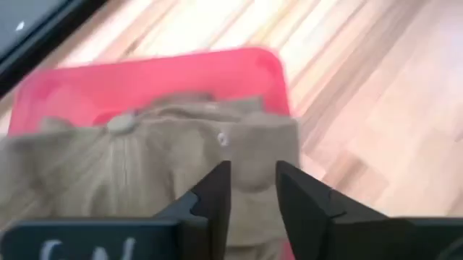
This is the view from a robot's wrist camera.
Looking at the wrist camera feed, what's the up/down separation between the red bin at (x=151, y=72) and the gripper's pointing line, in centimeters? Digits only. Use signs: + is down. -3.1
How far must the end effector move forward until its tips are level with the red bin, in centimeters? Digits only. 14.9
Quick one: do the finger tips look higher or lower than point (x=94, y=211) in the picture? higher
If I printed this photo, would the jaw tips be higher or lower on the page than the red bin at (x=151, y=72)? lower
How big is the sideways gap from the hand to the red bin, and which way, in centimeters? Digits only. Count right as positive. -9.5
